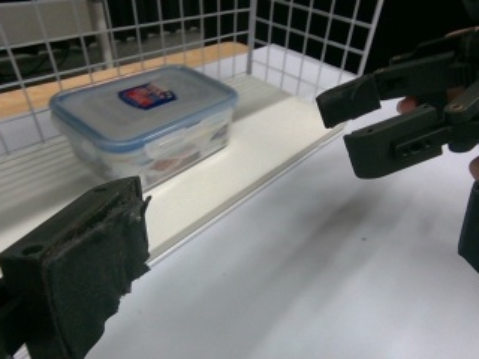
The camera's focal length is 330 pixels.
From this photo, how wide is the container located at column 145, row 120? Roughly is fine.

120 mm

